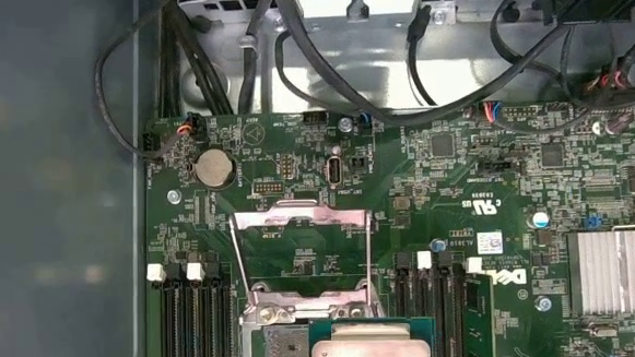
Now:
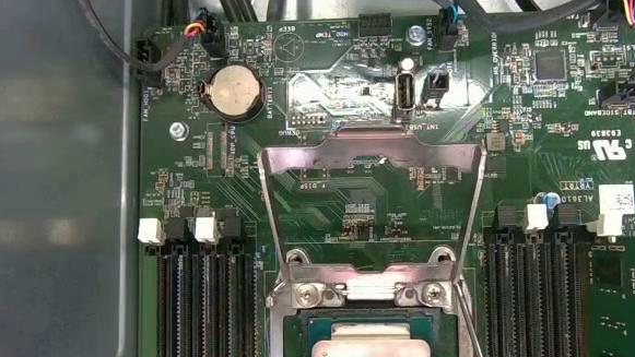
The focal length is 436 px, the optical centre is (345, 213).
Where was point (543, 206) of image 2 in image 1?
[428, 252]
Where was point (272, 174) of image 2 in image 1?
[240, 229]
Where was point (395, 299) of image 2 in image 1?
[330, 317]
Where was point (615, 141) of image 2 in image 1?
[489, 200]
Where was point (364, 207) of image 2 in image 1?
[309, 251]
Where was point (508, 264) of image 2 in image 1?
[412, 291]
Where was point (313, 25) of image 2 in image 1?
[270, 117]
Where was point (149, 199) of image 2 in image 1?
[153, 246]
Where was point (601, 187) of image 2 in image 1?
[479, 234]
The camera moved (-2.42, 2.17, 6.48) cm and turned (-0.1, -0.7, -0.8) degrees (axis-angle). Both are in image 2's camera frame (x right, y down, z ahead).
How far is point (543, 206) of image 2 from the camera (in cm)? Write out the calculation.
In image 1: (428, 252)
Lens distortion: small
Corrected for the turn = (428, 252) rotated by (0.1, 0.7, 0.8) degrees = (433, 253)
Disparity in x = 433 - 543 = -110 px
Pixels from centre = 433 - 345 = 88 px
Depth = (focal length * move right - pixels from centre * move ahead) / disparity = (436 * (-2.42) - 88 * 6.48) / (-110) = (-1055.12 - 570.24) / (-110) = -1625.36 / (-110) = 14.8 cm
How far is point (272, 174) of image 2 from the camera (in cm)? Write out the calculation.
In image 1: (240, 229)
Lens distortion: small
Corrected for the turn = (240, 229) rotated by (0.1, 0.7, 0.8) degrees = (245, 227)
Disparity in y = 227 - 174 = 53 px
Pixels from centre = 227 - 213 = 14 px
Depth = (focal length * move down - pixels from centre * move ahead) / disparity = (436 * 2.17 - 14 * 6.48) / 53 = (946.12 - 90.72) / 53 = 855.4 / 53 = 16.1 cm
